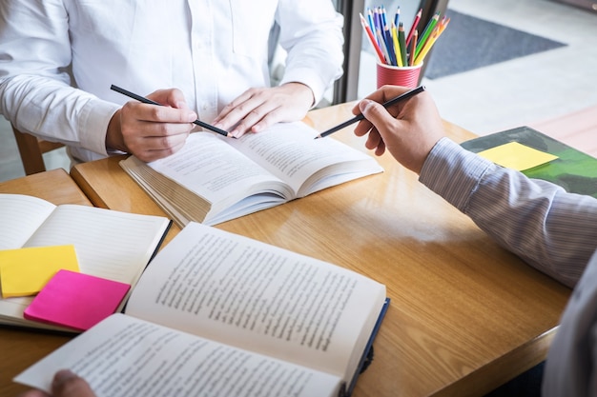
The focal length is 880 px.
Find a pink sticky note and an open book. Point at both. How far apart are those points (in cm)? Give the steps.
Pink sticky note: at (76, 300), depth ≈ 74.6 cm
Open book: at (246, 171), depth ≈ 89.9 cm
Difference across the image ≈ 17.7 cm
Depth difference = 89.9 − 74.6 = 15.3 cm
Distance = √(difference across the image² + depth difference²) = √(17.7² + 15.3²) = 23.4 cm
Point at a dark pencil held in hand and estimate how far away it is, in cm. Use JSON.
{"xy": [155, 103], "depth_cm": 96.3}
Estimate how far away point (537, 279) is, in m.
0.800
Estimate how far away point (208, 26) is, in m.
1.112
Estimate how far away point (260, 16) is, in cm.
116.9
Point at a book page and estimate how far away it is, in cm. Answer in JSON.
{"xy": [260, 299], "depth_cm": 72.9}
